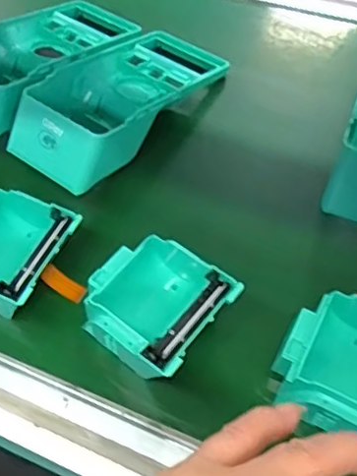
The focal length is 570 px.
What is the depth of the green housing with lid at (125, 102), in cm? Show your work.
Edge pixels: (30, 166), (173, 35)
Real span ≈ 15.3 cm
Apparent span = √((173 - 30)² + (166 - 35)²) = 194 px
Distance = focal length · real span / apparent span = 570 · 15.3 / 194 = 45.0 cm
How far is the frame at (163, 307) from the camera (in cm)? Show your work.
Edge pixels: (195, 254), (112, 353)
Real span ≈ 8.0 cm
Apparent span = √((195 - 112)² + (353 - 254)²) = 129 px
Distance = focal length · real span / apparent span = 570 · 8.0 / 129 = 35.3 cm
